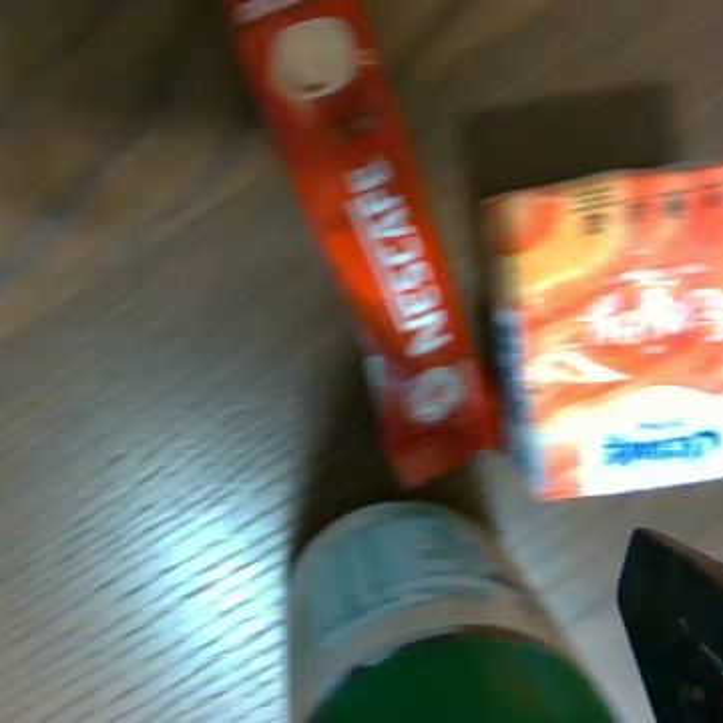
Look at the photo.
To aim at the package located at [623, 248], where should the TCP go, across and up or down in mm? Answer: right: 73 mm; up: 35 mm
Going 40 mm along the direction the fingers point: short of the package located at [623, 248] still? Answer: yes
